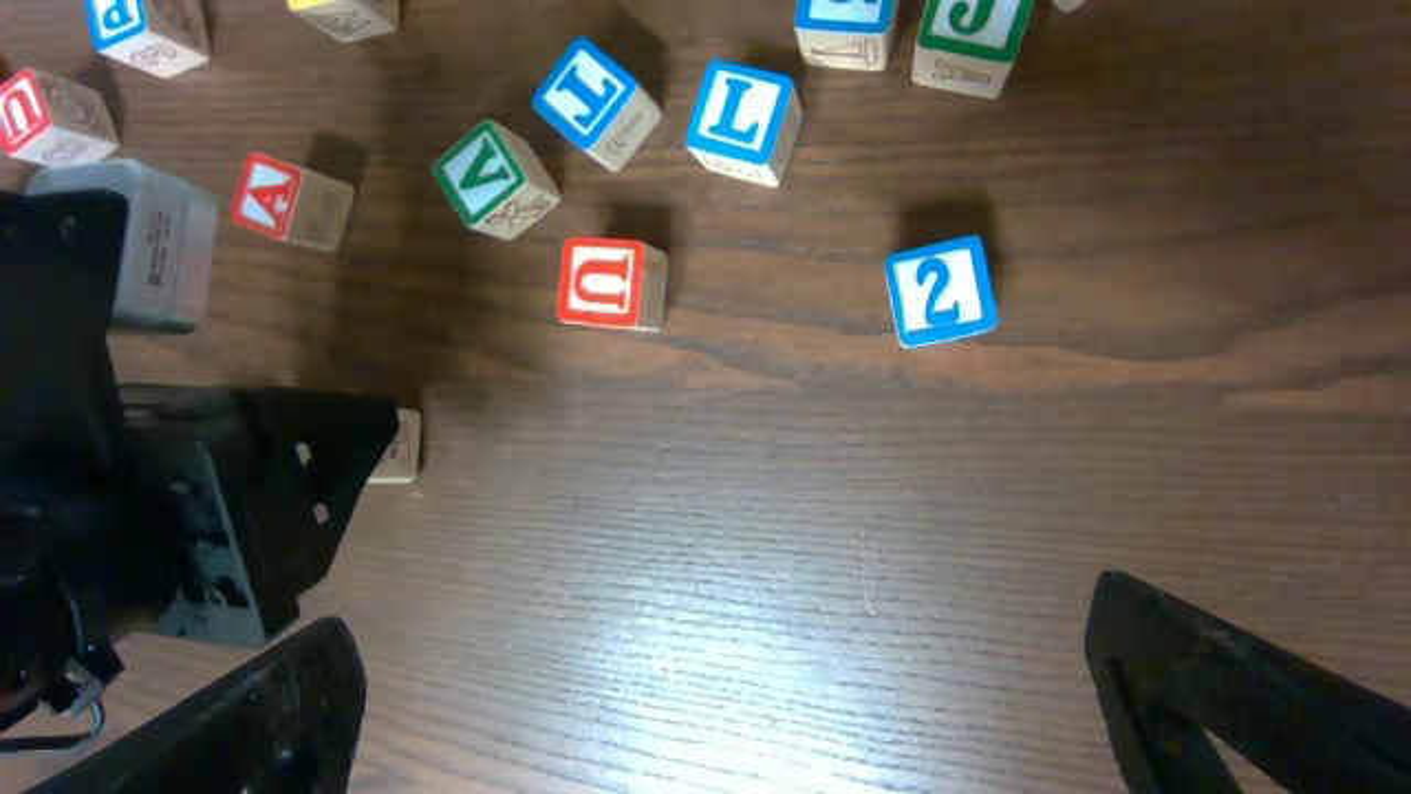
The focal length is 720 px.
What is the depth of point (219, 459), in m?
0.181
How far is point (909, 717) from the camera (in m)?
0.259
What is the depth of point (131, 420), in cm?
19.0
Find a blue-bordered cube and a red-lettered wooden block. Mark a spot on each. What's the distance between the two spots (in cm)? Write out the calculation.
Blue-bordered cube: at (854, 47), depth ~ 23.7 cm
Red-lettered wooden block: at (614, 267), depth ~ 24.8 cm
Gap in the image plane ~ 10.8 cm
Depth gap = 24.8 - 23.7 = 1.1 cm
Total distance = sqrt(gap in the image plane**2 + depth gap**2) = sqrt(10.8**2 + 1.1**2) = 10.9 cm
